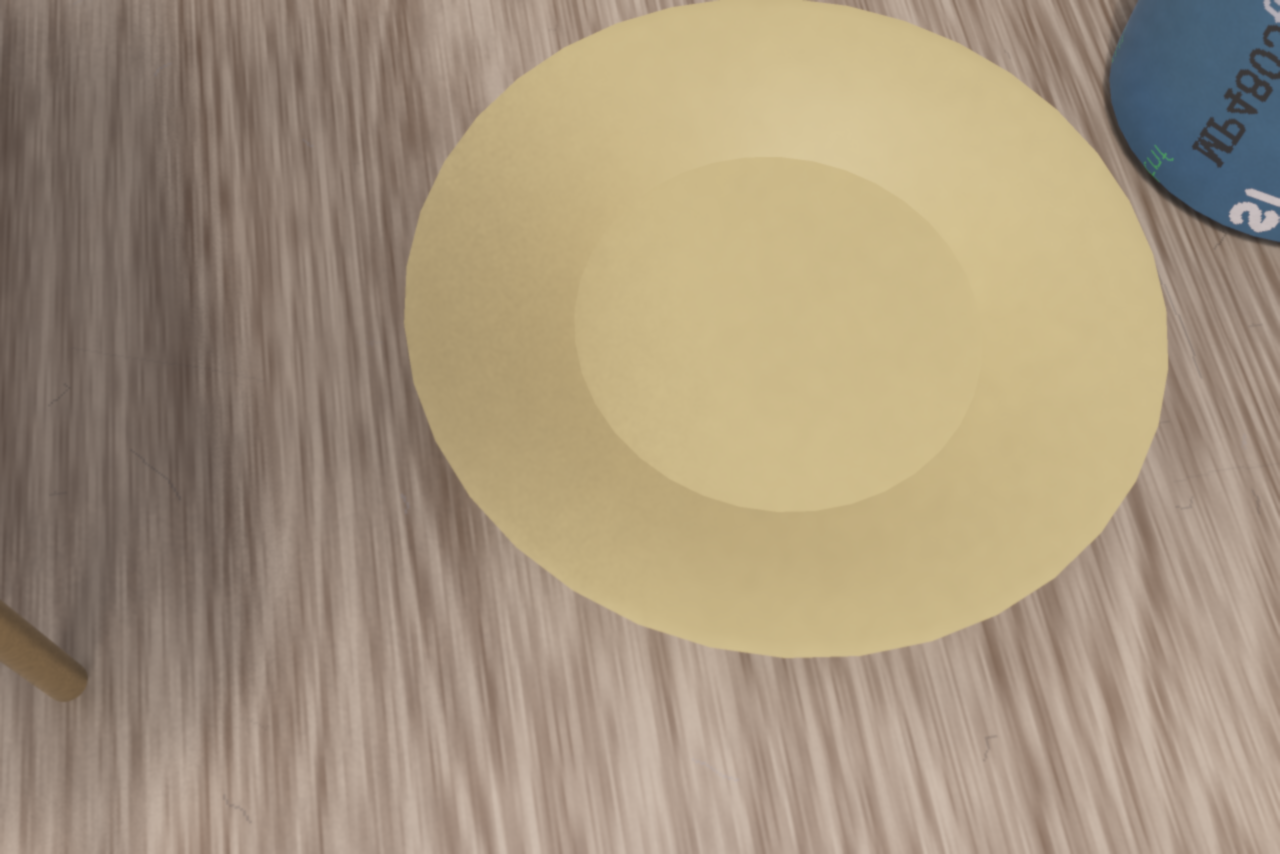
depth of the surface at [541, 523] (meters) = 0.256
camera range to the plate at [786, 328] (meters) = 0.291
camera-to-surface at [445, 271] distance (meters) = 0.280
